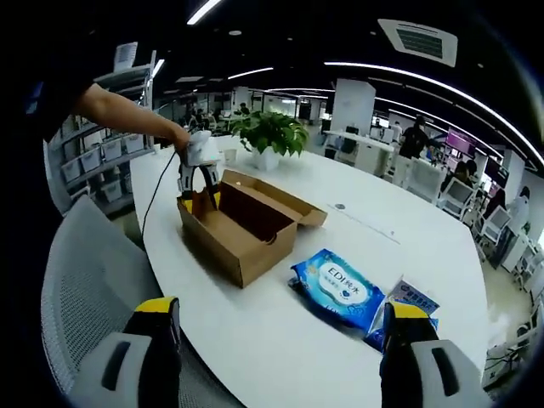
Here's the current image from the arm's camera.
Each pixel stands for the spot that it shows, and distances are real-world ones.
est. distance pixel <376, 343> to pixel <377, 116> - 6933mm
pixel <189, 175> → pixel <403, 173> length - 2867mm
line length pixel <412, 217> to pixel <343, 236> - 423mm
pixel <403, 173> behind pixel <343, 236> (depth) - 1747mm
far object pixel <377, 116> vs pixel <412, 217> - pixel <377, 116>
